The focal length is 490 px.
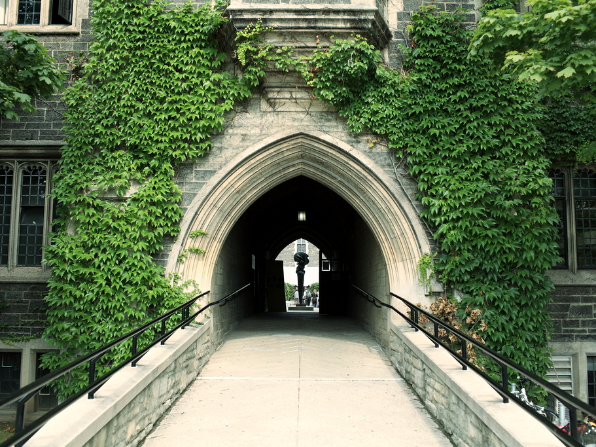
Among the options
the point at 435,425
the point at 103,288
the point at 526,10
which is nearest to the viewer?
the point at 435,425

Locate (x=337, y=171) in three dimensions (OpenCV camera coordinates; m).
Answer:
(0.64, -0.85, 7.91)

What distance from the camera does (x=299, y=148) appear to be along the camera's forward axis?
309 inches

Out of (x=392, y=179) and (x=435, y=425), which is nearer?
(x=435, y=425)

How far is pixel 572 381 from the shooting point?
823 centimetres

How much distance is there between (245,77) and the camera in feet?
24.5

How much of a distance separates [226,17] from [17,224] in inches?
193

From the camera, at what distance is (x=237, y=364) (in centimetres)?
726

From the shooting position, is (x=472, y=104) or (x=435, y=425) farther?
(x=472, y=104)

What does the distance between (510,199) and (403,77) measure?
2501mm

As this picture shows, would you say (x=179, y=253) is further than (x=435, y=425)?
Yes

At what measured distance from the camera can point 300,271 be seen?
23.0m

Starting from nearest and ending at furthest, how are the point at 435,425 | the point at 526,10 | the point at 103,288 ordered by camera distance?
the point at 435,425
the point at 103,288
the point at 526,10

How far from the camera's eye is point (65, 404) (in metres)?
3.49

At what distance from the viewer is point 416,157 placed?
291 inches

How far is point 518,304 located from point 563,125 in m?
3.27

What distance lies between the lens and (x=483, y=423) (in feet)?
13.2

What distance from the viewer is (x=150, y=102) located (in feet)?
24.4

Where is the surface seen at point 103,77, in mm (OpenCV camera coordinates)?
(-3039, -2282, 7596)

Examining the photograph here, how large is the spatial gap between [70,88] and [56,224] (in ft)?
7.41

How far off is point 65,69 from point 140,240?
131 inches

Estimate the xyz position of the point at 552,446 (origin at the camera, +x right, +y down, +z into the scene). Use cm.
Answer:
(171, 150, 326)

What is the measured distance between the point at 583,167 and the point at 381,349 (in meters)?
4.81
